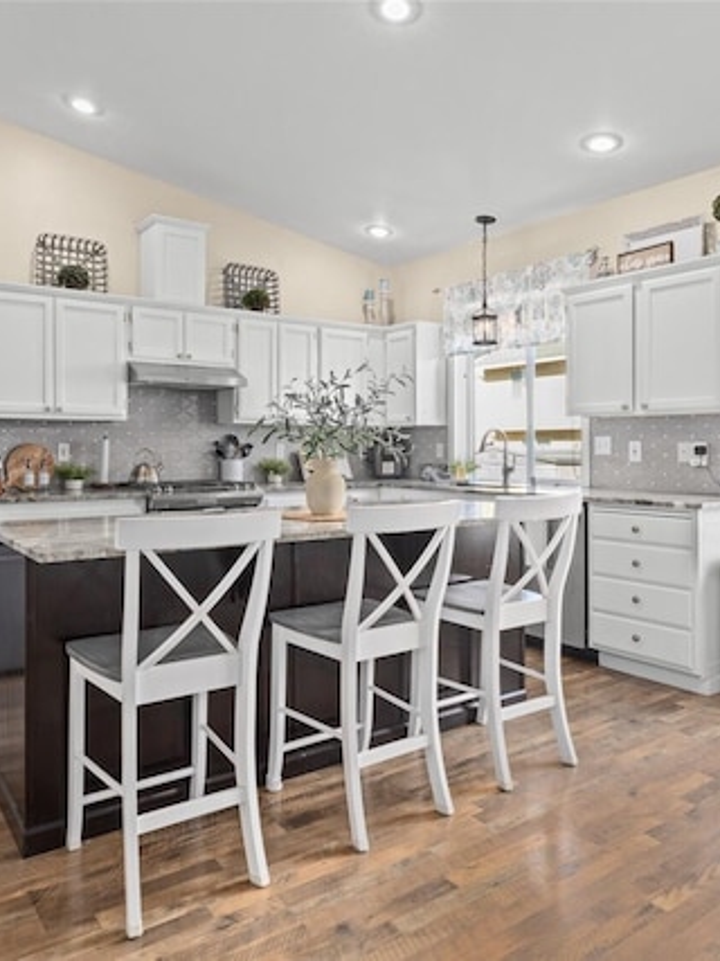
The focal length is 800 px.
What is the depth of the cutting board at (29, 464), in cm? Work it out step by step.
Opposite edges: (3, 466), (55, 466)
True span: about 31.7 cm
Span in the image = 55 - 3 = 52 px
Distance from the camera = focal length * true span / span in the image = 800 * 31.7 / 52 = 487.7 cm
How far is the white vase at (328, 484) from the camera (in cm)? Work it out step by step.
Opposite edges: (326, 457), (326, 518)
True span: about 23.4 cm
Span in the image = 518 - 457 = 61 px
Distance from the camera = focal length * true span / span in the image = 800 * 23.4 / 61 = 306.9 cm
